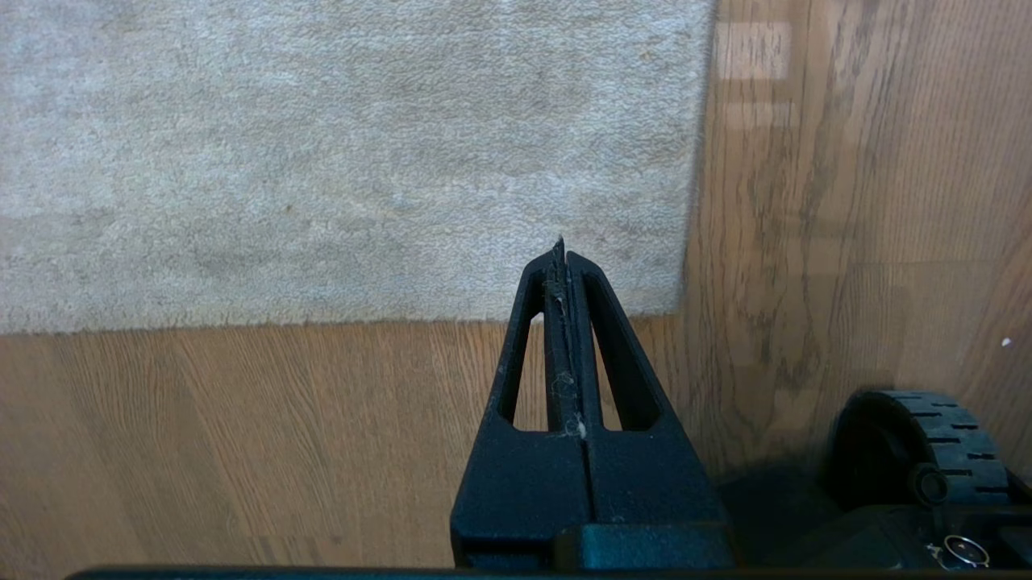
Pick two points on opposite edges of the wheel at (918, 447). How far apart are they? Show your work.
Actual size ≈ 14.0 cm
Endpoints: (831, 451), (994, 445)
Apparent size = √((994 - 831)² + (451 - 445)²) = 163 px
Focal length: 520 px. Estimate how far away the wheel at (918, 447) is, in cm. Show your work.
Depth = focal length · actual size / apparent size = 520 · 14.0 / 163 = 44.7 cm
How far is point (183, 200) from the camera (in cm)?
45.2
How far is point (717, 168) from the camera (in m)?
0.44
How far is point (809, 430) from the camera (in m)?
0.54
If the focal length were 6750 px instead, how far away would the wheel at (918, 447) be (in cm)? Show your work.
Depth = focal length · actual size / apparent size = 6750 · 14.0 / 163 = 579.8 cm
